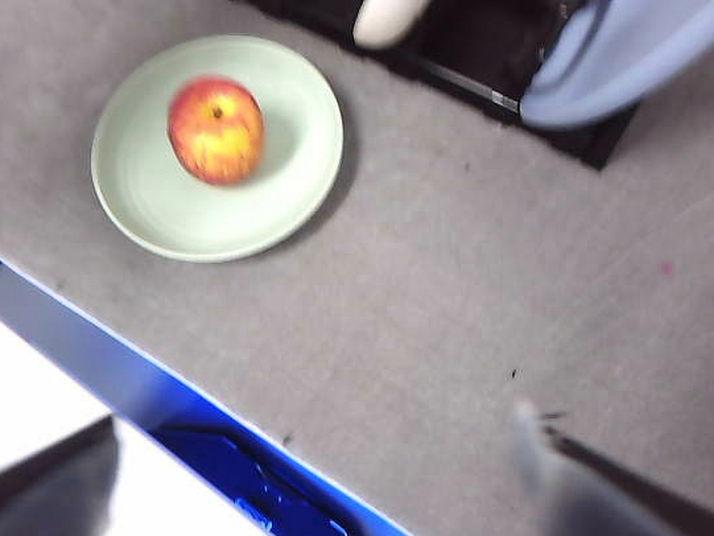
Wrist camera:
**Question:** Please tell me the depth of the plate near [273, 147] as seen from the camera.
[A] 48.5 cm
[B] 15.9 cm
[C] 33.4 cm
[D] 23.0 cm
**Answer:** A

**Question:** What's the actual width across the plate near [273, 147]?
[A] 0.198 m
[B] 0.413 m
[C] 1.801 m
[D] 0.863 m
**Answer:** A

